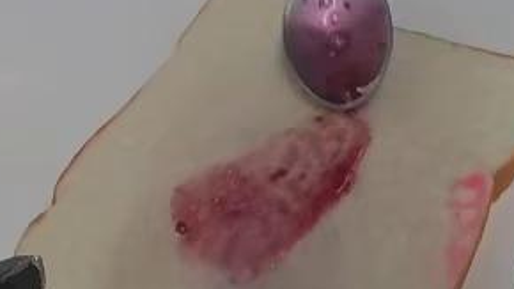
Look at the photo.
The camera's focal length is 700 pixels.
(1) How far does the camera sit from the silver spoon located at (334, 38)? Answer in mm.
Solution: It's roughly 179 millimetres from the lens.
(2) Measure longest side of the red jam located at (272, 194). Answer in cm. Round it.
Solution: That's around 5 centimetres.
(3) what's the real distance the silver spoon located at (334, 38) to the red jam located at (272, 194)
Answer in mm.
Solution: roughly 44 millimetres
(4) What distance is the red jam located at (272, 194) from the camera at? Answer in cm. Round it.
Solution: Roughly 17 centimetres from the viewpoint.
